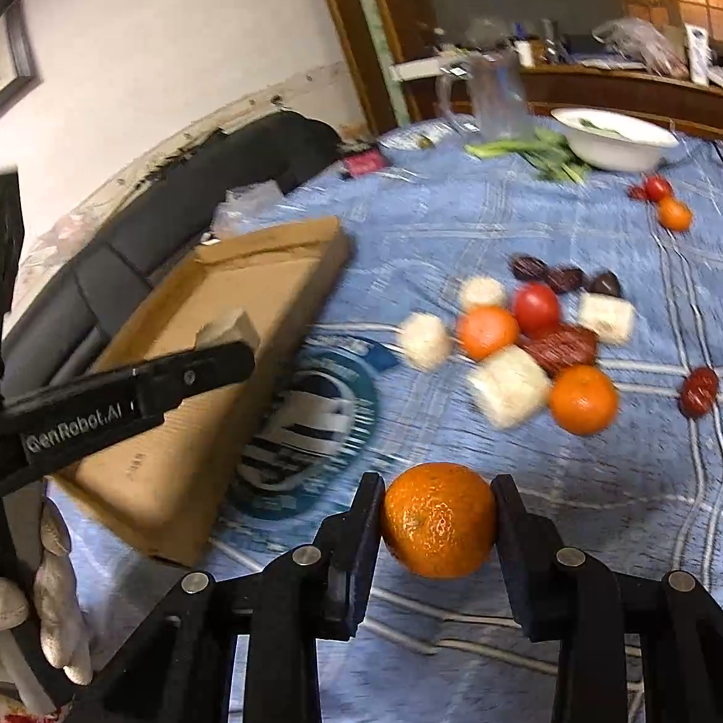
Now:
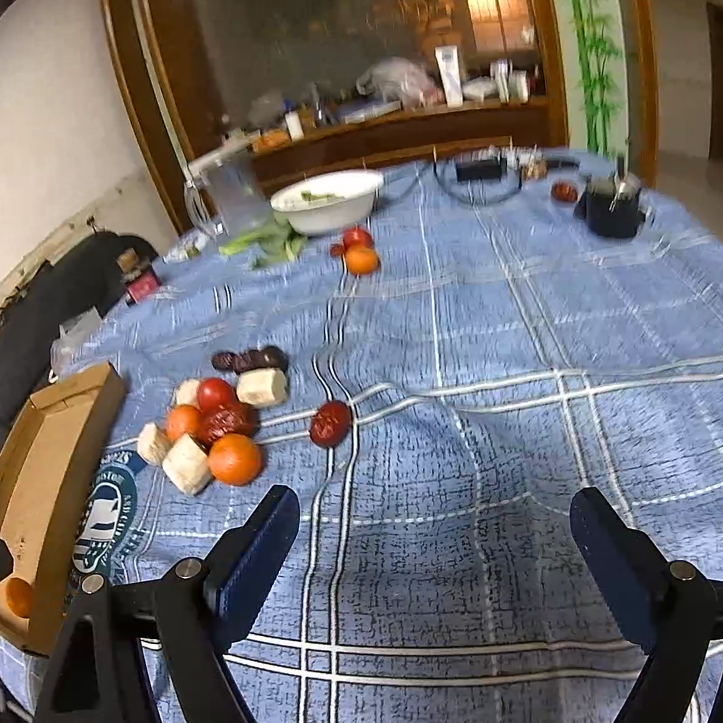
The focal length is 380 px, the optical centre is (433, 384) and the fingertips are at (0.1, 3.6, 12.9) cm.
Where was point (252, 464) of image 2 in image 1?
[610, 412]
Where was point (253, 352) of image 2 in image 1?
[576, 271]
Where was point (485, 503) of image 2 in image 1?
out of view
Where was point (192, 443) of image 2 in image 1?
[531, 362]
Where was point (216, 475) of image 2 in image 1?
[555, 414]
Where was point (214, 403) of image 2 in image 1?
[545, 318]
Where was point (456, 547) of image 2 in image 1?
out of view
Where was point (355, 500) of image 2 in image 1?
out of view
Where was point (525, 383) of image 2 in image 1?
out of view
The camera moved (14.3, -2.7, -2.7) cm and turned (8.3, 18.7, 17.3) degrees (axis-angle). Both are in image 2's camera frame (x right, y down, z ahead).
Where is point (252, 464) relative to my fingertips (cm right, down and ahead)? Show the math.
Same point in image 1: (610, 412)
Lens distortion: too large to triangulate
Depth by eye ≈ 20.6 cm
Right of the camera ≈ -10.9 cm
Down from the camera ≈ 4.8 cm
Offset = (right, down, depth) − fingertips = (-10.9, 4.8, 20.6) − (0.1, 3.6, 12.9) = (-11.0, 1.2, 7.7) cm
Between the fingers? no
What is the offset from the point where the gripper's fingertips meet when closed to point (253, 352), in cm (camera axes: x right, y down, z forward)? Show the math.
Same point in image 1: (576, 271)
Lens distortion: too large to triangulate
Depth by eye ≈ 28.7 cm
Right of the camera ≈ -14.9 cm
Down from the camera ≈ -2.6 cm
Offset = (right, down, depth) − fingertips = (-14.9, -2.6, 28.7) − (0.1, 3.6, 12.9) = (-15.0, -6.2, 15.8) cm
Between the fingers? no
